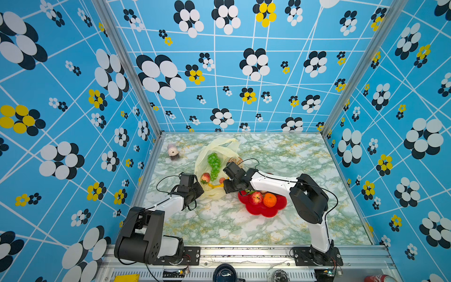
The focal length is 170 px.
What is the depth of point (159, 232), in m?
0.460
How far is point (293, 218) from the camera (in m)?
0.857
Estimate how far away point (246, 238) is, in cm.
80.1
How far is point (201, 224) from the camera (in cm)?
84.1
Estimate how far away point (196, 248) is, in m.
0.769
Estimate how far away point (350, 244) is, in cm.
78.7
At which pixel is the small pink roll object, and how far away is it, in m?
(172, 150), 1.022 m
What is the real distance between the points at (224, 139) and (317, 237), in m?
0.611
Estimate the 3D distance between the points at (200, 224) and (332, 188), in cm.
73.8
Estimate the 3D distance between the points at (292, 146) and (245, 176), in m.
0.585
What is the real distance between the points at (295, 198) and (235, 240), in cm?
43.3
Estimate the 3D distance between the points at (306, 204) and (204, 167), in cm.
65.6
